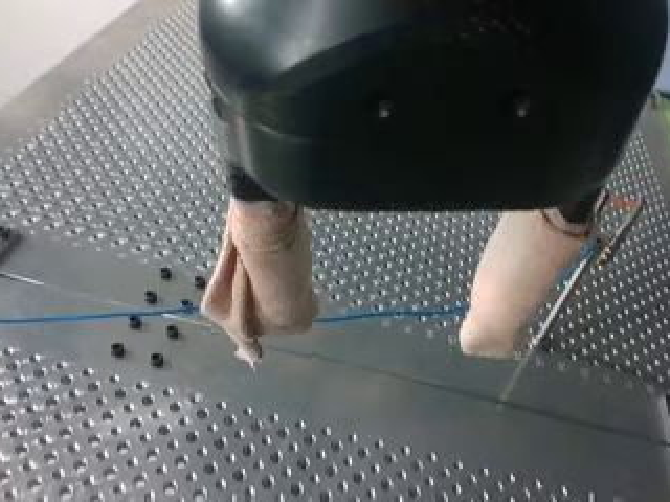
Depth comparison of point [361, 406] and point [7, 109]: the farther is point [7, 109].
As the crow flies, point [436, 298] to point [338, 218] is 137 mm.
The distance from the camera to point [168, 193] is 645 mm.
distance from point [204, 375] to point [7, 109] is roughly 413 mm
